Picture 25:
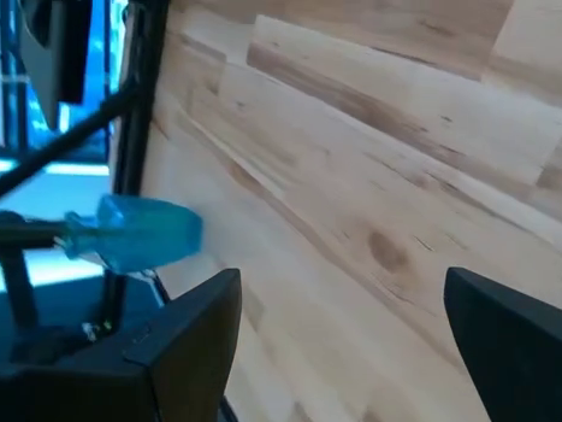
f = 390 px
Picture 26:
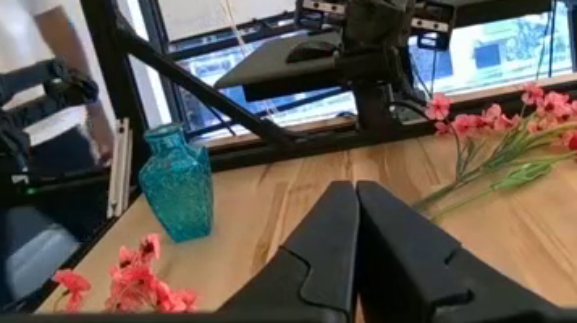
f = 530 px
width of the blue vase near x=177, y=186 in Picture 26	78 millimetres
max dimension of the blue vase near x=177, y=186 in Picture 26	132 millimetres
